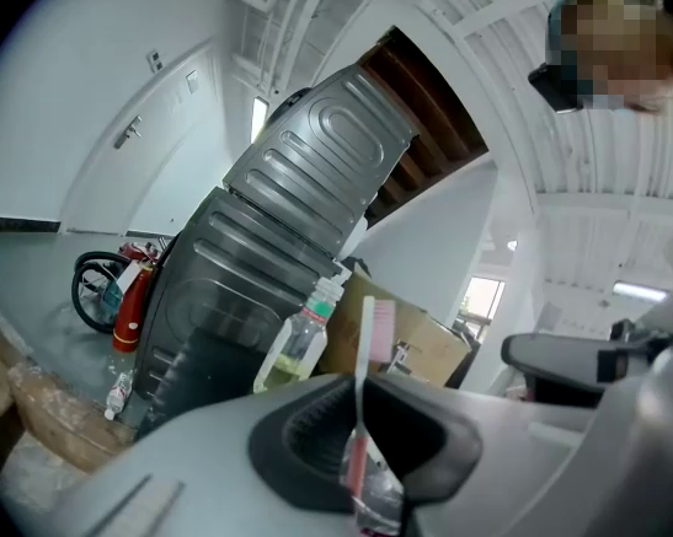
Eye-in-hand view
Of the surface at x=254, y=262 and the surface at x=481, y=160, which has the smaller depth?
the surface at x=254, y=262

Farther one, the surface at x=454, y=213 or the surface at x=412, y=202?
the surface at x=412, y=202

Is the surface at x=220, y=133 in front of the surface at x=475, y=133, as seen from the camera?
no

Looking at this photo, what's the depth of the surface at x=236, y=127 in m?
2.64 meters

